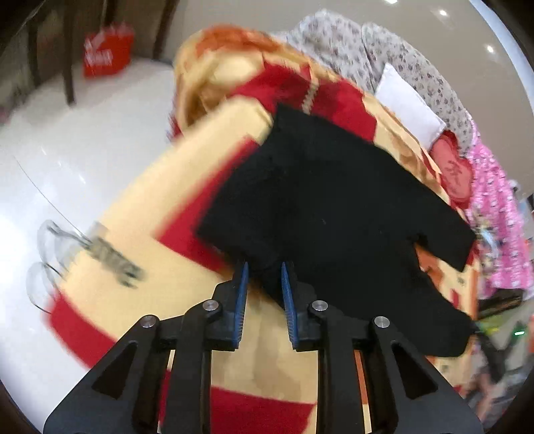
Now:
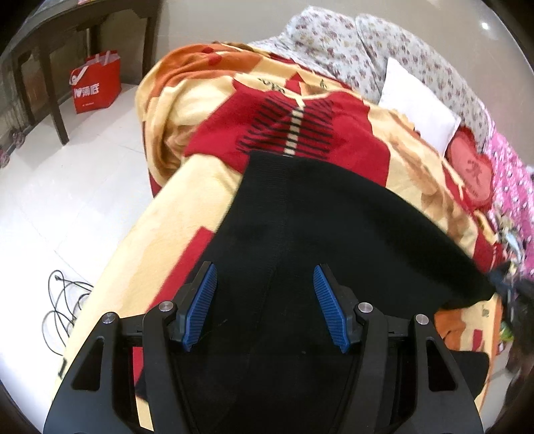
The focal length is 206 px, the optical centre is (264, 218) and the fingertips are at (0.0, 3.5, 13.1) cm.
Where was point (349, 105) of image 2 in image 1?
[349, 89]
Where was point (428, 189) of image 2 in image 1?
[405, 152]
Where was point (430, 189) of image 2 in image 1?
[406, 152]
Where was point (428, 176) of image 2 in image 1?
[407, 147]
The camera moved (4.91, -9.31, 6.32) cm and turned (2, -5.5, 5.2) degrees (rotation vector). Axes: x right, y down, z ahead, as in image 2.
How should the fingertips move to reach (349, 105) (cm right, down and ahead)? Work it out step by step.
Match in image 1: (349, 89)
Lens distortion: too large to triangulate
Depth ≈ 25.2 cm
Right of the camera ≈ 12.6 cm
Down from the camera ≈ -16.6 cm
Offset = (right, down, depth) − fingertips = (12.6, -16.6, 25.2) − (0.0, 3.5, 13.1) = (12.6, -20.1, 12.1) cm
Between the fingers? no
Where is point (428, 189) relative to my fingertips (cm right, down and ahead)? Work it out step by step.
Match in image 1: (405, 152)
Lens distortion: too large to triangulate
Depth ≈ 21.4 cm
Right of the camera ≈ 22.4 cm
Down from the camera ≈ -4.0 cm
Offset = (right, down, depth) − fingertips = (22.4, -4.0, 21.4) − (0.0, 3.5, 13.1) = (22.4, -7.5, 8.3) cm
Between the fingers? no
